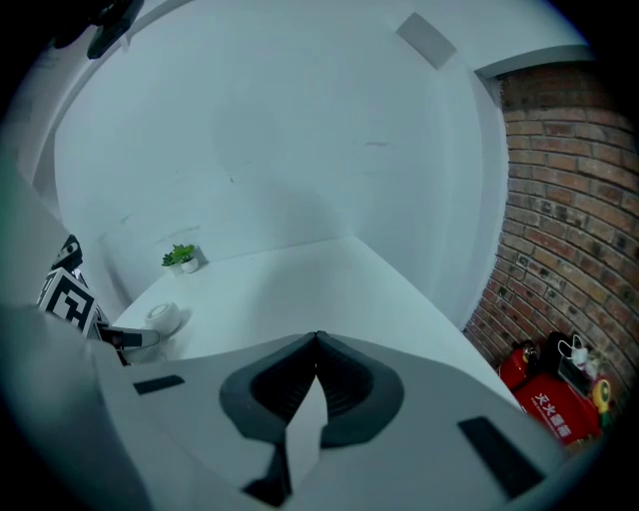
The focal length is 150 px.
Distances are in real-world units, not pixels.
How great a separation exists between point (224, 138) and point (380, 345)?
0.603 meters

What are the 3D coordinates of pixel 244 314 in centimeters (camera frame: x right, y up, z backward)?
(-13.1, -9.6, -23.7)

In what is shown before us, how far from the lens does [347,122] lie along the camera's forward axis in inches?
13.85

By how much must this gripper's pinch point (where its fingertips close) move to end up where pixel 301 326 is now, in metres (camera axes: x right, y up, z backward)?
(-0.020, -0.044, -0.098)

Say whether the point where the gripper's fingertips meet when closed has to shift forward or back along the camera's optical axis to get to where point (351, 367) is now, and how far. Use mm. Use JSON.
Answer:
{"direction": "back", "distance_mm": 37}

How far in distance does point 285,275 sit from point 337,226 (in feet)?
0.830

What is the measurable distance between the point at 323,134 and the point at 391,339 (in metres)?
0.511

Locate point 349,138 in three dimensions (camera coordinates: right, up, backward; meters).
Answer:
(0.090, 0.364, -0.374)

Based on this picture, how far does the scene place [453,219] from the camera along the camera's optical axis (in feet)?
1.597

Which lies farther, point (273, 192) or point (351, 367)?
point (273, 192)

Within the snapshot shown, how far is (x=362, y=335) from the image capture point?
6.98 inches

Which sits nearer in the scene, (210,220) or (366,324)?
(366,324)

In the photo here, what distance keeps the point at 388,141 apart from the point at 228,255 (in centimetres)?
66.0

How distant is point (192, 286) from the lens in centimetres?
34.0

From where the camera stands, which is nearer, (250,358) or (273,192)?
(250,358)

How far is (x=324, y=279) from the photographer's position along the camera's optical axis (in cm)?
30.1

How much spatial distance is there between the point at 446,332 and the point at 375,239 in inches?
16.17

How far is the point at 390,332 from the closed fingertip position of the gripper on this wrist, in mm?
126

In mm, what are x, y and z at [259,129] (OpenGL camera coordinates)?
(-173, 373, -332)

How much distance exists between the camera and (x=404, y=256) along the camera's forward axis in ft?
1.876

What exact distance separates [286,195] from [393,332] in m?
0.431

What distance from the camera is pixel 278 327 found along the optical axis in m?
0.206

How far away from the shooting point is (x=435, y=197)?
479mm

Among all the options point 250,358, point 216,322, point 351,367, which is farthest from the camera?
point 216,322

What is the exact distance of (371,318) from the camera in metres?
0.199

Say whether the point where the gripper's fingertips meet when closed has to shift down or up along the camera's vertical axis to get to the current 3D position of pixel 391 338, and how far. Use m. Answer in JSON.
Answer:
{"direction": "down", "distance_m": 0.046}

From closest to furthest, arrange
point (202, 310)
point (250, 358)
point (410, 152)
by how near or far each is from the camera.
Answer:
point (250, 358) → point (202, 310) → point (410, 152)
